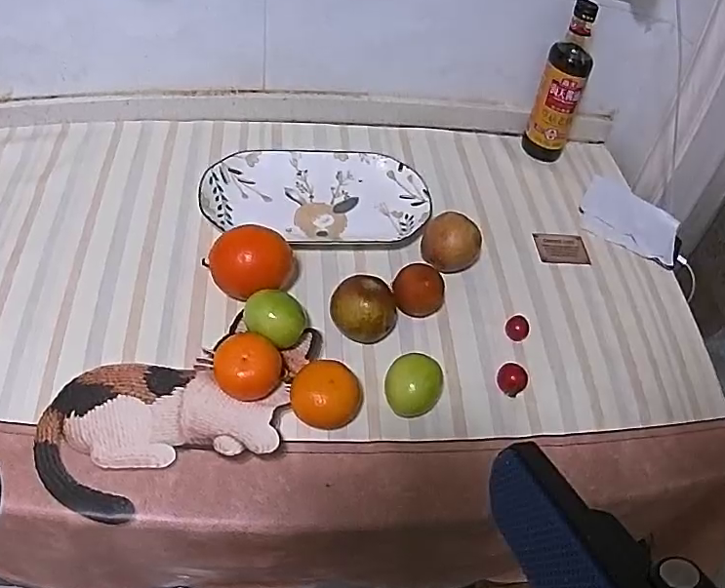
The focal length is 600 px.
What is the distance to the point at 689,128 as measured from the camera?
73.4cm

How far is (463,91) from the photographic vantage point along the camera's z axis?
2.687 ft

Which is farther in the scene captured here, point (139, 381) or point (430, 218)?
point (430, 218)

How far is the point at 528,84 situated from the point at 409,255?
348 millimetres

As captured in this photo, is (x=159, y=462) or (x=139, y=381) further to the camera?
(x=139, y=381)

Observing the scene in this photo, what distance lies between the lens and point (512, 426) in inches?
22.59

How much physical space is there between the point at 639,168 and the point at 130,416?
2.635 ft

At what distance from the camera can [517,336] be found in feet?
2.079

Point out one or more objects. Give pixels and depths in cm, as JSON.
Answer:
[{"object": "bottle", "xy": [560, 87], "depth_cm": 74.5}, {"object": "bench", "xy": [62, 271], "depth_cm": 60.1}, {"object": "fruits", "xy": [276, 318], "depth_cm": 55.8}, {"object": "plate", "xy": [315, 197], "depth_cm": 71.7}]

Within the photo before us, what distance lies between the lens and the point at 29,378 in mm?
518

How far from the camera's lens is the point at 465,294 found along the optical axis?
2.188 ft

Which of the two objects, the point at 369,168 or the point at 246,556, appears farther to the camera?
the point at 369,168

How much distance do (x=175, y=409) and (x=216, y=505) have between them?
4.05 inches

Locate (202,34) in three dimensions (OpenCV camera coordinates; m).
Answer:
(-0.195, -0.334, 0.695)

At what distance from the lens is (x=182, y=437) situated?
0.513 m

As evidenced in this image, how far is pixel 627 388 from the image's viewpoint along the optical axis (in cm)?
62.1

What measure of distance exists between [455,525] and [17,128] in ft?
2.528

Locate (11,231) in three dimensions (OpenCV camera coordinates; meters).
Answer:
(-0.417, -0.074, 0.624)
